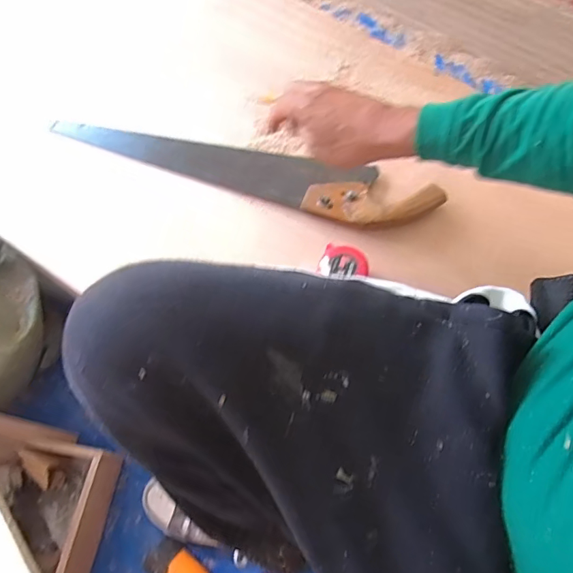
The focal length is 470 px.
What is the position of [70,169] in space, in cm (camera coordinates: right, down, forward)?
(-30.3, -16.3, 67.3)

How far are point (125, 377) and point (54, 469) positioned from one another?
46.4 centimetres

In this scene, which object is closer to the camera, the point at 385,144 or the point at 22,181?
the point at 385,144

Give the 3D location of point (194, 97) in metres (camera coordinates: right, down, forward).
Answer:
(-0.151, -0.312, 0.788)

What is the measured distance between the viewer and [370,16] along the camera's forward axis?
110.0cm

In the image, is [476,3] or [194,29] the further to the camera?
[476,3]

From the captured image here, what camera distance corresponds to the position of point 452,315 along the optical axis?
1.216ft

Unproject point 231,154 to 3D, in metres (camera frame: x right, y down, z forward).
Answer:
(-0.076, -0.186, 0.670)

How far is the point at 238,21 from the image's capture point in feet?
2.601

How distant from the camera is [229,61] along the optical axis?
78.2 cm

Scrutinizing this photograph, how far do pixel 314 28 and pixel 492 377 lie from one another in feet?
2.193

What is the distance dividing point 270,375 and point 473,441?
0.497ft

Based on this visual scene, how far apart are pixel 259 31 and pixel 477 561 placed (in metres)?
0.796

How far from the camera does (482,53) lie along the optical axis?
39.98 inches

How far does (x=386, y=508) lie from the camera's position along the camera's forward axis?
1.038 feet

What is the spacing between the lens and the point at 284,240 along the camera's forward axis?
2.095 feet

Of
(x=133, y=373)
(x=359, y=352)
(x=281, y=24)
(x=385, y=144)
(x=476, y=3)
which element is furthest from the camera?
(x=476, y=3)

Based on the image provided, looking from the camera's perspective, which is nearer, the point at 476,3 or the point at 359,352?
the point at 359,352

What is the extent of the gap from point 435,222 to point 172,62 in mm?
503

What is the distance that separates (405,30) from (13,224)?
0.929 m

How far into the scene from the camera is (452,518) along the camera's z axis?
312mm

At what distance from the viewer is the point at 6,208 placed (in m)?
0.641

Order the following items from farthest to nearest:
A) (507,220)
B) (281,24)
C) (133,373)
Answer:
1. (281,24)
2. (507,220)
3. (133,373)
